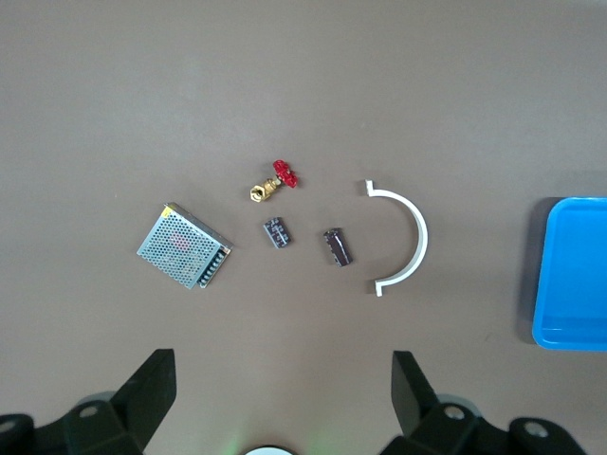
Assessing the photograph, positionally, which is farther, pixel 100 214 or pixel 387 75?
pixel 100 214

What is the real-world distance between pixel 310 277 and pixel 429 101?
353 millimetres

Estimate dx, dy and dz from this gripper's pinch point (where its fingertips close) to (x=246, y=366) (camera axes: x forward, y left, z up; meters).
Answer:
(0.521, 0.103, -0.190)

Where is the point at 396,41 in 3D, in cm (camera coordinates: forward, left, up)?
(57.7, -14.3, 30.1)

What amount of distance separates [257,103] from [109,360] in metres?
0.547

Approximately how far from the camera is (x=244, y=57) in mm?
587

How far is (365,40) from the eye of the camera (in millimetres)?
578

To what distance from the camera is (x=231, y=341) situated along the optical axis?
677mm

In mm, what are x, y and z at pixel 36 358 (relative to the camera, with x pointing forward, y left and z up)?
(693, 514, -242)

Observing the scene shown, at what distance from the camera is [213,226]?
63.9 centimetres

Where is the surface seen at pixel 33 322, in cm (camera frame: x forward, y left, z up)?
(68.0, 50.9, -17.1)

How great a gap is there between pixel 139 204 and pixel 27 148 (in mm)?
211

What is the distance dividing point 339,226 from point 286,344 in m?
0.240

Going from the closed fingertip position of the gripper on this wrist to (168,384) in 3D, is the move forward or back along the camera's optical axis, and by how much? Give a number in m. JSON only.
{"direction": "back", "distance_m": 0.019}

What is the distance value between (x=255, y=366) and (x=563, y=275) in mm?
574

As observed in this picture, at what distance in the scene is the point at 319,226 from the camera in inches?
24.97

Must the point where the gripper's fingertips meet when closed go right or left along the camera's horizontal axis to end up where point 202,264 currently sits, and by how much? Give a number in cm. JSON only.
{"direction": "left", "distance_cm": 16.4}

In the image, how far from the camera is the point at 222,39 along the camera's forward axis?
1.913ft

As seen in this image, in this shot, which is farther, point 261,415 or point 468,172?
point 261,415

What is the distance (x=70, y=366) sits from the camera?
2.278 feet

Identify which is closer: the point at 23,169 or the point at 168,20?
the point at 168,20

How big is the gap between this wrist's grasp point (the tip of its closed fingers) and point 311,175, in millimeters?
481

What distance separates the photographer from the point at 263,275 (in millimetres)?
653

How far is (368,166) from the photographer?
613 millimetres

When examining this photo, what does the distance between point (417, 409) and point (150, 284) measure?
2.074ft
